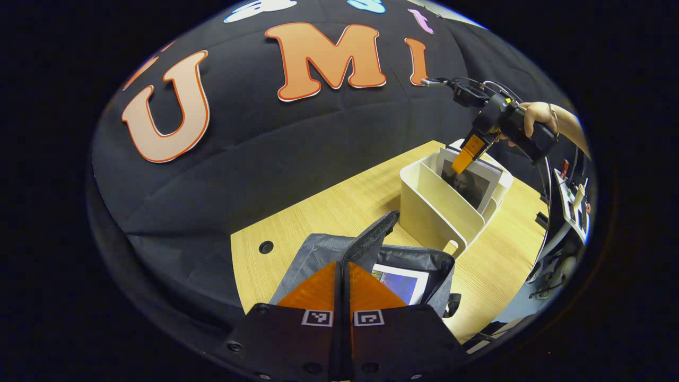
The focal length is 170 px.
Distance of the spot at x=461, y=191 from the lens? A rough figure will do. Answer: 0.35 m
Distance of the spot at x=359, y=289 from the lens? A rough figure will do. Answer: 0.09 m
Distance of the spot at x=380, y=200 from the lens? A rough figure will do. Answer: 0.60 m
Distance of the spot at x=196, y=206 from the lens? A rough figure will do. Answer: 0.41 m
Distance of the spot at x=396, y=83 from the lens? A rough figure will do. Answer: 0.50 m
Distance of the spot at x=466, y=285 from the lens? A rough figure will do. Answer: 0.28 m
